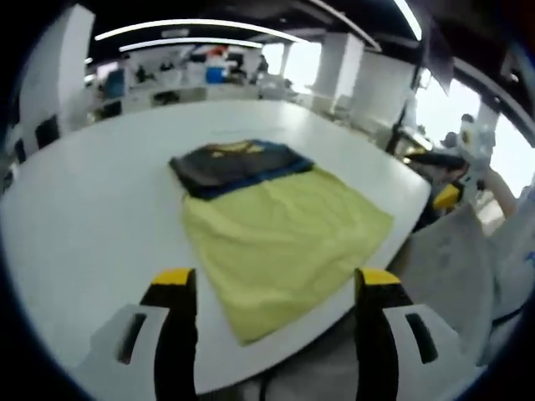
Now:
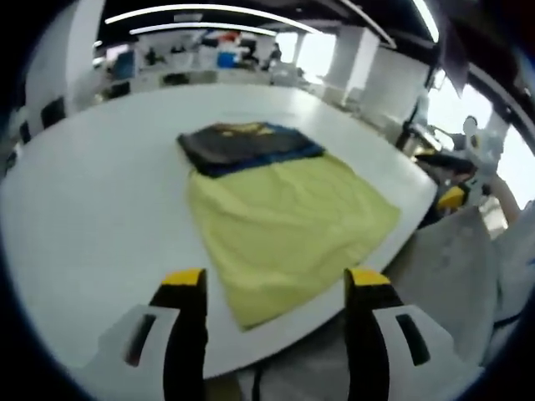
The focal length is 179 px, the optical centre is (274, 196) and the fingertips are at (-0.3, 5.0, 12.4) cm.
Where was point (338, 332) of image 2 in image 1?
[344, 337]
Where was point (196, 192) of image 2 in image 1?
[190, 216]
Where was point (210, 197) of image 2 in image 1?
[203, 220]
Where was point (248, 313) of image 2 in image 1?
[248, 328]
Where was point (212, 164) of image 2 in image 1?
[204, 187]
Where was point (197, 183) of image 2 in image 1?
[191, 207]
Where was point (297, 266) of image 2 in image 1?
[291, 282]
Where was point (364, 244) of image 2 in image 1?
[358, 254]
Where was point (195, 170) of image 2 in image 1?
[188, 193]
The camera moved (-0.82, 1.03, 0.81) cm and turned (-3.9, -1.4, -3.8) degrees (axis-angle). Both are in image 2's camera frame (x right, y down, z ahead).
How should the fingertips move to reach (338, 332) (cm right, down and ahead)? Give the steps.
Same point in image 1: (344, 337)
Lens distortion: too large to triangulate
Estimated depth ≈ 15.2 cm
Right of the camera ≈ 7.5 cm
Down from the camera ≈ 16.0 cm
From the fingertips = (right, down, depth) - fingertips = (7.5, 16.0, 15.2) - (-0.3, 5.0, 12.4) = (7.8, 11.0, 2.8) cm
Between the fingers? no
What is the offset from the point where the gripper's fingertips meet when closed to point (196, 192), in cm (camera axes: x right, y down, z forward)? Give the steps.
Same point in image 1: (190, 216)
Lens distortion: small
With the camera's turn undone = (190, 216) rotated by (3.9, 1.4, 3.8) degrees = (195, 198)
Disparity in y = 198 - 192 = 6 px, too small to triangulate
Estimated depth ≈ 24.7 cm
Right of the camera ≈ -11.5 cm
Down from the camera ≈ -0.5 cm
From the fingertips = (right, down, depth) - fingertips = (-11.5, -0.5, 24.7) - (-0.3, 5.0, 12.4) = (-11.2, -5.5, 12.3) cm
Between the fingers? no
